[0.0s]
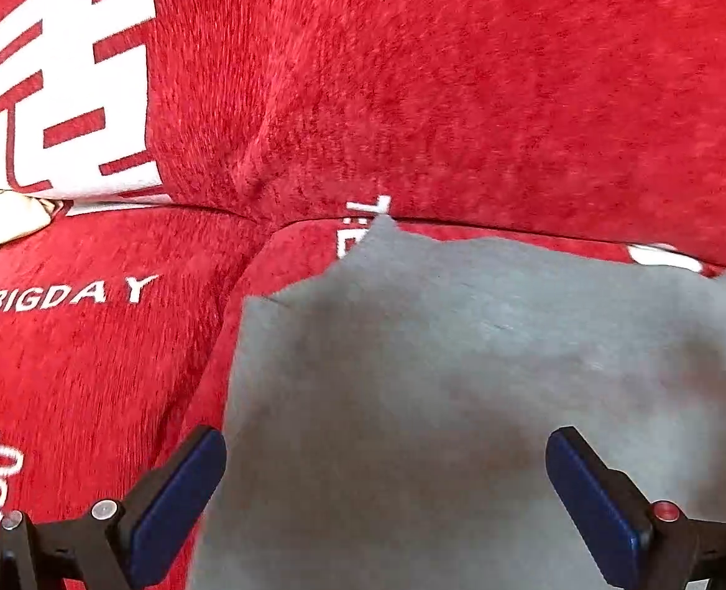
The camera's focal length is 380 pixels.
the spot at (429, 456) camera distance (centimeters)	15
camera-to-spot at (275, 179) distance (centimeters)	27
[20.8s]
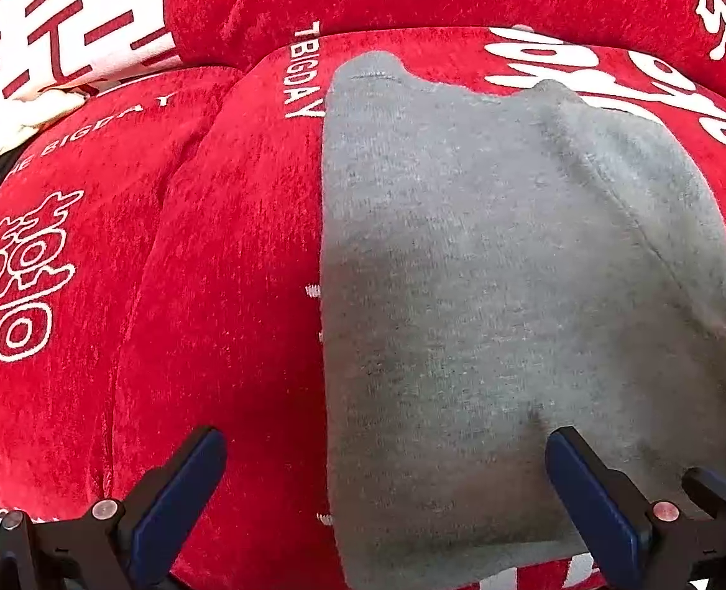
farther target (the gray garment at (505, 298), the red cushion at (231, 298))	red cushion
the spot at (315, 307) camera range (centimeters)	18
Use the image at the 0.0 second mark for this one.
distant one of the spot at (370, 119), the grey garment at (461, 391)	spot at (370, 119)
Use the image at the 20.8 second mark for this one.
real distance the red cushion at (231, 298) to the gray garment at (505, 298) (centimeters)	14
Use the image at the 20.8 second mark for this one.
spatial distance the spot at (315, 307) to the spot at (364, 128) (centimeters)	9
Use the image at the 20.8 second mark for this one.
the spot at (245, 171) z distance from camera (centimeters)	25
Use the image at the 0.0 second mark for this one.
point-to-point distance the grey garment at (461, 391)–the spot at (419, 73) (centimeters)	17
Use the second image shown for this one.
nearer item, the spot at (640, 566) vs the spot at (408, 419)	spot at (640, 566)
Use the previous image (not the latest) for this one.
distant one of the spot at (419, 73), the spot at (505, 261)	spot at (505, 261)
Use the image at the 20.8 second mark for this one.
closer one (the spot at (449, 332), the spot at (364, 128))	spot at (449, 332)
